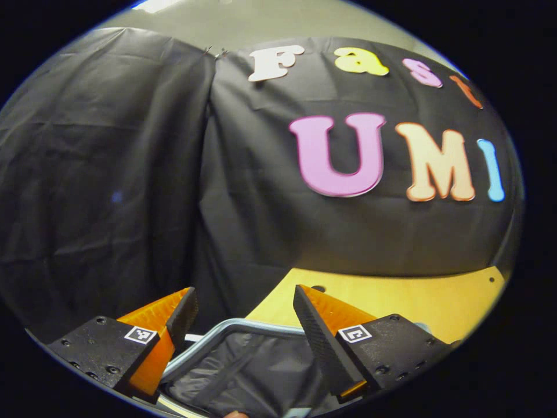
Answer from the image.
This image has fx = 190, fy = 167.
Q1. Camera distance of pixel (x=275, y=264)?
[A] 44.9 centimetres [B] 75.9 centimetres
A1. B

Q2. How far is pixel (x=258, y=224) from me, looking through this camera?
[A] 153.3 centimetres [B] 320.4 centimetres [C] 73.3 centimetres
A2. C

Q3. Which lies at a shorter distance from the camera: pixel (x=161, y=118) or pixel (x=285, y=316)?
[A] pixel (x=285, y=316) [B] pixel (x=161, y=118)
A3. A

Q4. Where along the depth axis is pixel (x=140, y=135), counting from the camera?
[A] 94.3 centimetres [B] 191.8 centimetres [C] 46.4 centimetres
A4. C

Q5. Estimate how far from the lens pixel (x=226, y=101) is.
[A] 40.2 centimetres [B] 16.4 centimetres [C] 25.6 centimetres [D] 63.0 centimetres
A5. D

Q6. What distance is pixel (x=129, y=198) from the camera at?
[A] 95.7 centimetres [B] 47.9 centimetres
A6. B

